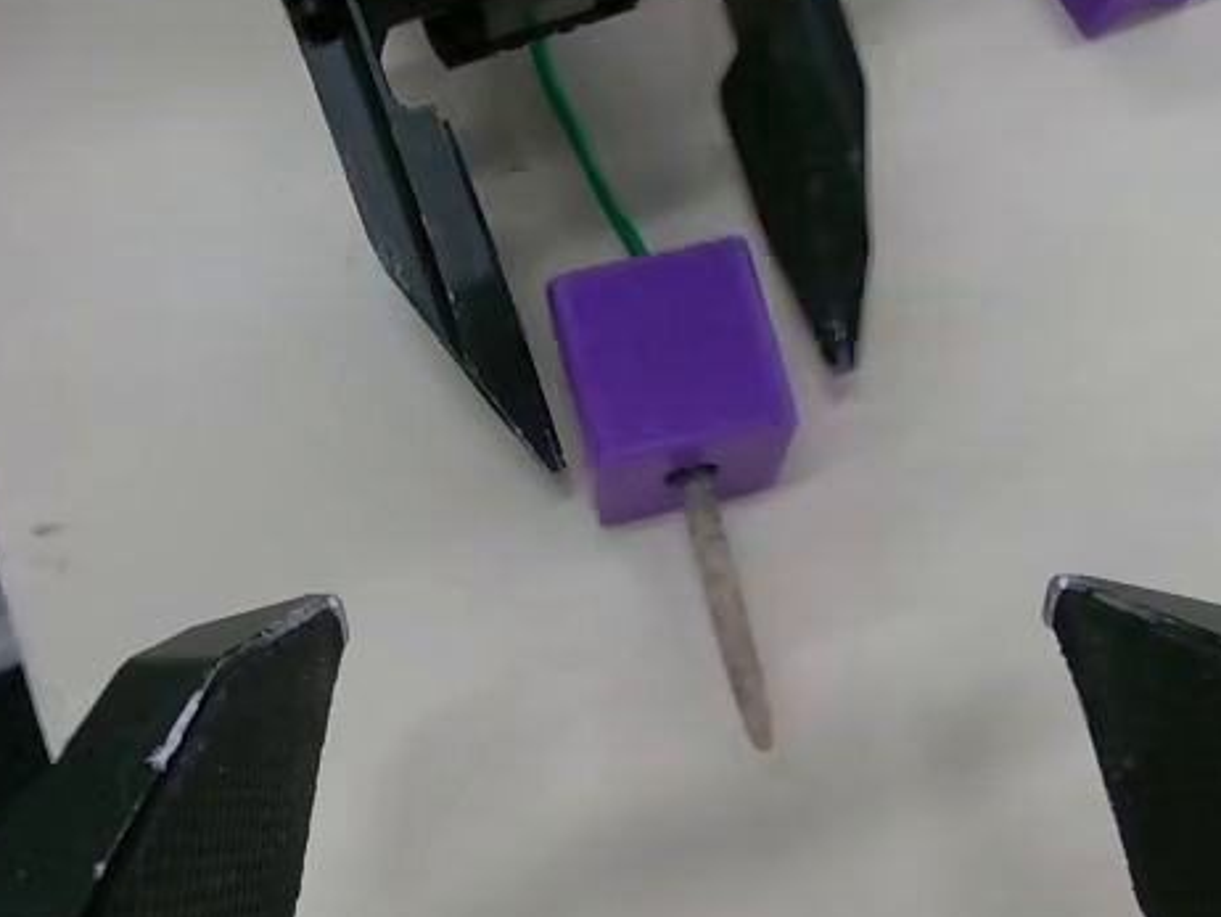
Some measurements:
(1) how far away is the purple block at (667, 339) from the camera in this shot
Measure in cm. Number only.
Solution: 14.1
(2) Would you mind estimating how wide the purple block at (667, 339) is, in cm? Number only.
Solution: 2.8
